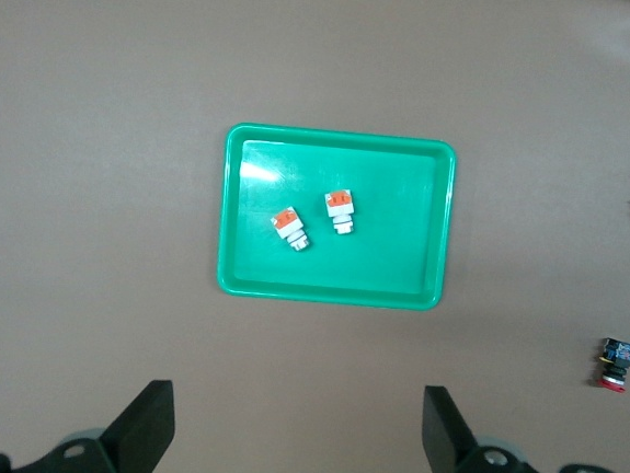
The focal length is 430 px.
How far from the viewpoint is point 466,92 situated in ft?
2.100

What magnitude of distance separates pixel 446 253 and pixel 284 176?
277 mm

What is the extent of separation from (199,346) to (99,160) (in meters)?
0.322

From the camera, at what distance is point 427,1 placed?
2.071ft

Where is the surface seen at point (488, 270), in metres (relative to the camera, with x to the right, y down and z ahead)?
(0.272, 0.054, 0.659)

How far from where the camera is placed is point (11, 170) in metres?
0.647

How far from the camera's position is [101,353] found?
26.27 inches

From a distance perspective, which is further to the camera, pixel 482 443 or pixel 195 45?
pixel 482 443

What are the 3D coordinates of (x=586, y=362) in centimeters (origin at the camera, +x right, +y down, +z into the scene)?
(44.3, 20.6, 66.9)

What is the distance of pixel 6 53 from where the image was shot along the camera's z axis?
63.6 cm

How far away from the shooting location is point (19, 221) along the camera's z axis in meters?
0.653

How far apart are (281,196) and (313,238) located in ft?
0.265

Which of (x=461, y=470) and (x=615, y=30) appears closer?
(x=461, y=470)

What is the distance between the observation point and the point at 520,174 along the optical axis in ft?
2.128

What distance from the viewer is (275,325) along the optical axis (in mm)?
665

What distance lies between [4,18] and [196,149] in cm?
32.8

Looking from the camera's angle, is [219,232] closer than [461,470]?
No
